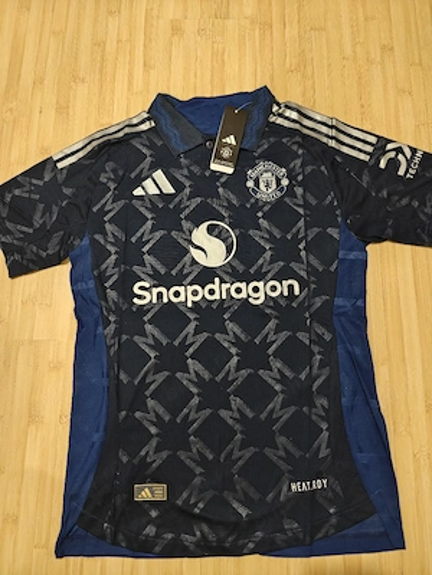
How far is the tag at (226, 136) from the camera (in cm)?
65.7
